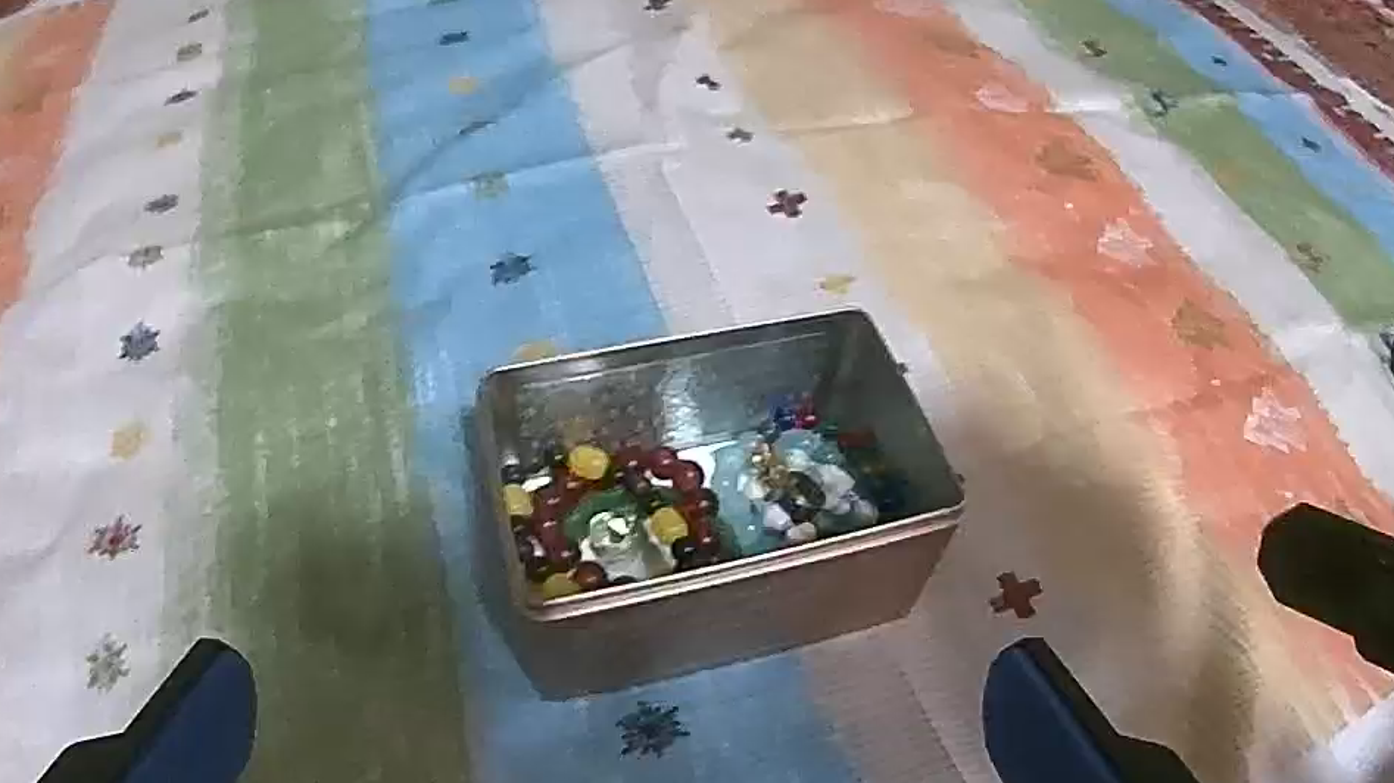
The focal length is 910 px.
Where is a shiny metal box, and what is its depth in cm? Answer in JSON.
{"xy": [695, 389], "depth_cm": 32.8}
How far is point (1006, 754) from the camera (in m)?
0.101
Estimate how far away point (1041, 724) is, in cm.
9.4
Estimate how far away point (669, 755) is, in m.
0.276
